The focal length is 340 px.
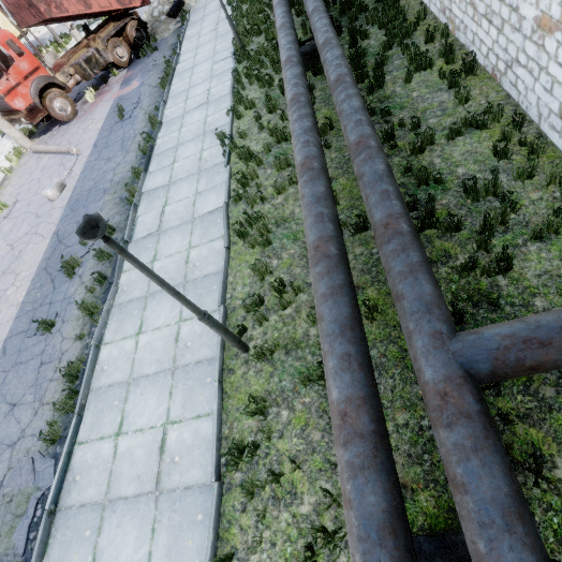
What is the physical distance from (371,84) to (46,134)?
16709 millimetres

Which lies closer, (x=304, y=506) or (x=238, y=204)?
(x=304, y=506)

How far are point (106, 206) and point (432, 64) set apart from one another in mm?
10045

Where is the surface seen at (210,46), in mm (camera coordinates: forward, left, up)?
(15737, 3065, 10438)

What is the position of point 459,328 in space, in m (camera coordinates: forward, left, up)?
(4.77, -2.59, -0.69)

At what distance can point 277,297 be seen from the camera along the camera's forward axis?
6.26 metres

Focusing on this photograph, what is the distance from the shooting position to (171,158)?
444 inches

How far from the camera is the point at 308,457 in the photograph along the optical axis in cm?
469

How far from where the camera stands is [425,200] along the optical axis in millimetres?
6279

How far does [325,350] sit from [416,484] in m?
1.96

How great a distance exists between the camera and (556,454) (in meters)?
3.61

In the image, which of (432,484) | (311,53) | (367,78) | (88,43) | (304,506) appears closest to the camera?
(432,484)

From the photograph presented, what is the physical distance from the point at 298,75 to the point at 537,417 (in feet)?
27.0

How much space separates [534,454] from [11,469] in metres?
8.68

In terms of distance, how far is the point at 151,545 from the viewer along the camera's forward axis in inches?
195

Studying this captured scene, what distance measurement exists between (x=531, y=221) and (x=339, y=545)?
538 cm

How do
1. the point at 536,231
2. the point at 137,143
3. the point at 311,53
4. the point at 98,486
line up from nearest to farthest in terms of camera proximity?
the point at 536,231 < the point at 98,486 < the point at 311,53 < the point at 137,143

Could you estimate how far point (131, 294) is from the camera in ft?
27.1

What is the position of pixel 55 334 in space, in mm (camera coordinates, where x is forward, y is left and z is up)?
(8606, 5375, -1285)

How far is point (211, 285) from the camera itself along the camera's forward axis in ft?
24.1

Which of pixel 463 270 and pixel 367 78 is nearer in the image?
pixel 463 270

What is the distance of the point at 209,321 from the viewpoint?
202 inches

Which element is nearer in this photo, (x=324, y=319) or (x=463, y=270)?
(x=324, y=319)
